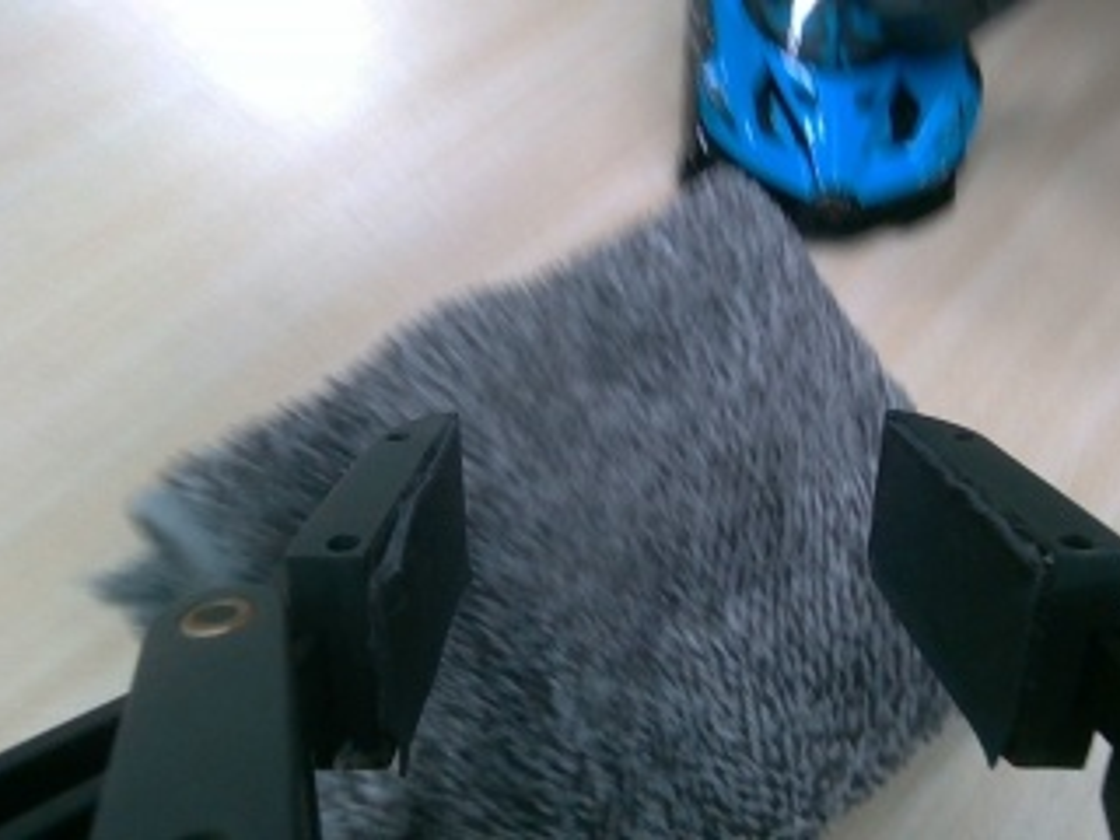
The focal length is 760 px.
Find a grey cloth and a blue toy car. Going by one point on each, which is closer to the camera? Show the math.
Grey cloth: pixel (691, 691), depth ≈ 13.4 cm
Blue toy car: pixel (834, 110), depth ≈ 16.7 cm
Depths: 13.4 < 16.7
Answer: grey cloth
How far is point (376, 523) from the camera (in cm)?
7.4
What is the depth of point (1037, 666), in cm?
6.8
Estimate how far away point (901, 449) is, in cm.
9.2
